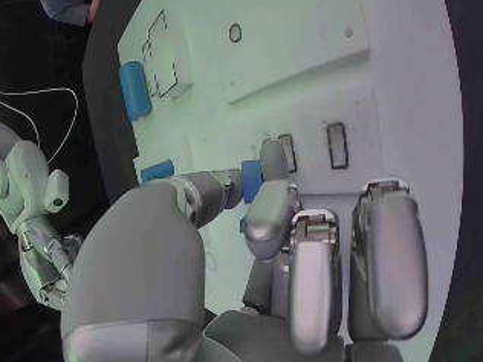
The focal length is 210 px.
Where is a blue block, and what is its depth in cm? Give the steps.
Pixel: (132, 78)
Edge pixels: (129, 63), (140, 117)
Size in pixels = sqrt((140 - 129)^2 + (117 - 63)^2) = 55 px
True size: about 6.2 cm
Distance = focal length * true size / size in pixels = 210 * 6.2 / 55 = 23.7 cm
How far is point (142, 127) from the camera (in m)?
0.297
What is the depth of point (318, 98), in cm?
12.1
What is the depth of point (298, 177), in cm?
14.5
